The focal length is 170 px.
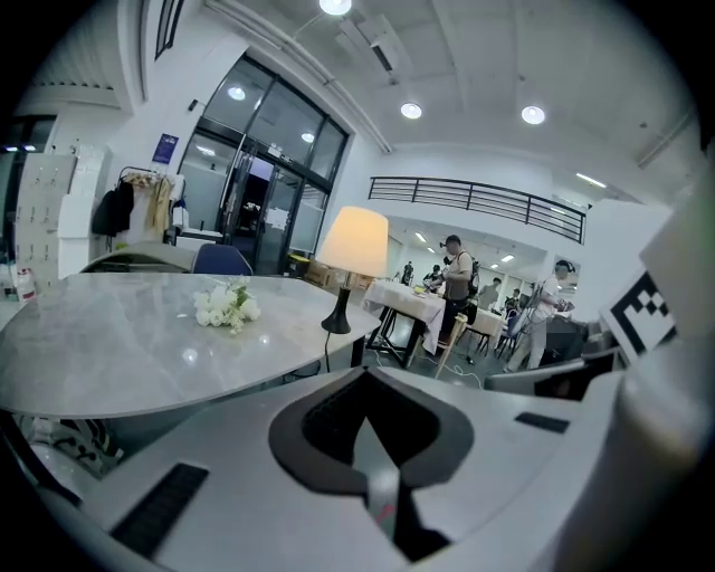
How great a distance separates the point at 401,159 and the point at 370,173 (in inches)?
43.19

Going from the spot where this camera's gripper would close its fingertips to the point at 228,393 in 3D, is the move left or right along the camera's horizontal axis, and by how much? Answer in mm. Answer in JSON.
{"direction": "left", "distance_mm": 212}

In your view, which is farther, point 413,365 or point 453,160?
point 453,160

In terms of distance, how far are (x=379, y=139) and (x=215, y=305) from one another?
597.8cm

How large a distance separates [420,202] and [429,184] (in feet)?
2.074

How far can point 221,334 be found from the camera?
0.311 m

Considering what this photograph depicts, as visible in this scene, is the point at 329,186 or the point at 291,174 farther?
the point at 329,186

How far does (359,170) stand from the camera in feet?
14.659

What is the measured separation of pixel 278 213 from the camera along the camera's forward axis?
3.497 meters

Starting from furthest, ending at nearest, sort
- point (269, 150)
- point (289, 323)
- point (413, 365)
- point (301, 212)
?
point (301, 212) > point (269, 150) > point (413, 365) > point (289, 323)

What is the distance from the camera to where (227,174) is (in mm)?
2323

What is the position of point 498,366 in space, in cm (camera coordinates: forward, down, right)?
(194.5, 122.5, 207.3)

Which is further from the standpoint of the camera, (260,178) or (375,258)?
(260,178)

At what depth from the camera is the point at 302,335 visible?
0.426 m

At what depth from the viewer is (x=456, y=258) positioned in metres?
1.835

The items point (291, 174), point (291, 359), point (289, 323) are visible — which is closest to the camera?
point (291, 359)

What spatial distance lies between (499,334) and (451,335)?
140.6 cm

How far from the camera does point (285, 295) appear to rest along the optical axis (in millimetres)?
680

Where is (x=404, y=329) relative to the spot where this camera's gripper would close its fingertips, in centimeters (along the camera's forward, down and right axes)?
(258.6, 67.8, 74.5)

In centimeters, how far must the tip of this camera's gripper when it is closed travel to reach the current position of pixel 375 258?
36.3

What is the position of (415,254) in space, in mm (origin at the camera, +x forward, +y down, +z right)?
(6276, -1190, 2139)

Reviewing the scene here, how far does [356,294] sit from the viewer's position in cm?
420.3

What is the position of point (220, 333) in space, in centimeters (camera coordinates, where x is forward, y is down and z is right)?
(31.1, 11.0, -31.4)

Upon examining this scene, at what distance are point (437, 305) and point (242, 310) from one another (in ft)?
4.489

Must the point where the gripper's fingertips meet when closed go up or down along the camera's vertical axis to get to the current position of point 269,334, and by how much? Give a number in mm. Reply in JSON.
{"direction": "down", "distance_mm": 70}

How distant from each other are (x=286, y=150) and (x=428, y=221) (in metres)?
3.813

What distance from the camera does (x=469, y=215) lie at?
348.2 centimetres
